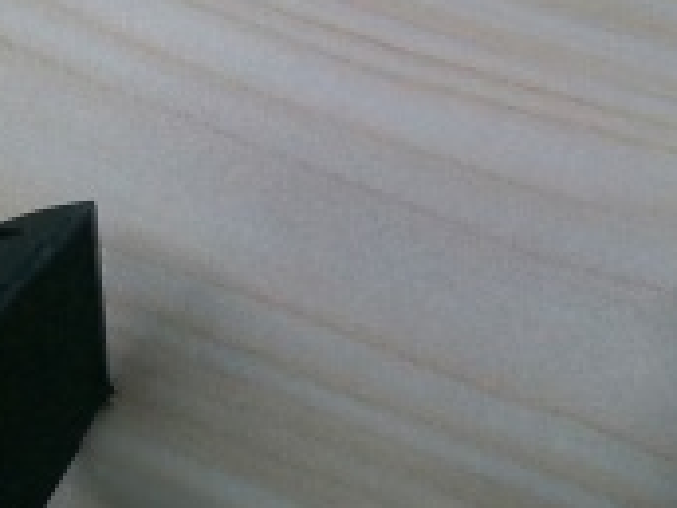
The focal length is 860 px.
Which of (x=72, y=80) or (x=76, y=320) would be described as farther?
(x=72, y=80)

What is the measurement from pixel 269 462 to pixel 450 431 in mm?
22

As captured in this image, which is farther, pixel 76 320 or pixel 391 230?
pixel 391 230

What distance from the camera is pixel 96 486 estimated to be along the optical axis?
0.102m

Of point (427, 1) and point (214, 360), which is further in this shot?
point (427, 1)

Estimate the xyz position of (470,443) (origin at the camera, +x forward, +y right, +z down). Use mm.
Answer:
(102, 16, 22)

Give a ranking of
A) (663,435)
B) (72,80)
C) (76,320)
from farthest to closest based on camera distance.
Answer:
1. (72,80)
2. (663,435)
3. (76,320)

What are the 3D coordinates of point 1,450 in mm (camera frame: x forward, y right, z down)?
(66, -25, 15)

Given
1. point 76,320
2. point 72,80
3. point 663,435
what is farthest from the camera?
point 72,80

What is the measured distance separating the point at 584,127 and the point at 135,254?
0.209 feet

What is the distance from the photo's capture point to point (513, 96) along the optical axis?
121 millimetres

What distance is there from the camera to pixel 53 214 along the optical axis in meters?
0.080

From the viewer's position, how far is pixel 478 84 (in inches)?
4.80

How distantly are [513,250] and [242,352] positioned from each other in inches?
1.47

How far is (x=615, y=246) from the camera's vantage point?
0.112m

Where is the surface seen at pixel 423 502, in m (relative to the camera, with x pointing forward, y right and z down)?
(0.100, 0.010, 0.028)

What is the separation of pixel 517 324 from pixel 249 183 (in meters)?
0.040

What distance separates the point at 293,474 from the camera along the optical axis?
0.333ft

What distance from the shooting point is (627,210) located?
11.3 centimetres

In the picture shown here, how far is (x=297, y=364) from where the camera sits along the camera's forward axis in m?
0.107

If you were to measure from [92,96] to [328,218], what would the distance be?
0.129ft

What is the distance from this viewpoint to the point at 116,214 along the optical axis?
115 millimetres

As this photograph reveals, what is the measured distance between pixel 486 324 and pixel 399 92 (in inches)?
1.42
